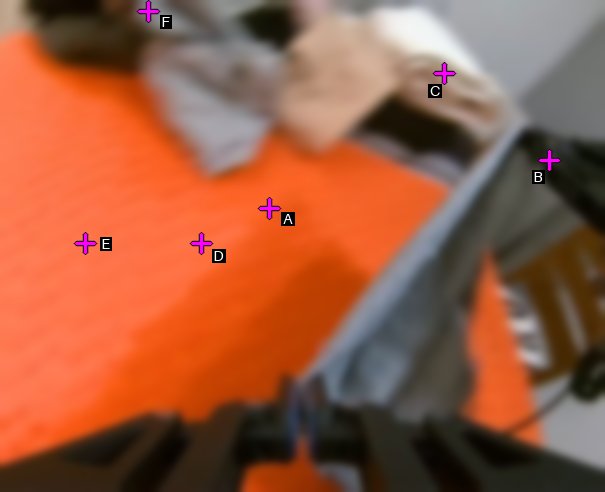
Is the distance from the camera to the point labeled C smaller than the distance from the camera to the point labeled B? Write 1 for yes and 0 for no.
0
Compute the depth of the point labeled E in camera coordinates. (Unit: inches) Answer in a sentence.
It's 11.9 inches away.
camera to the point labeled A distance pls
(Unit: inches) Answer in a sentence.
It's roughly 17.2 inches from the lens.
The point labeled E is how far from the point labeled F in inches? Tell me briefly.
8.9 inches or so.
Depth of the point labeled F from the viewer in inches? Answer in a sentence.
That's 13.0 inches.
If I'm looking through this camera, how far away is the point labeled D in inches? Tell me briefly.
Roughly 14.3 inches.
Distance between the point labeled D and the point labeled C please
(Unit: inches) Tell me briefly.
roughly 16.4 inches
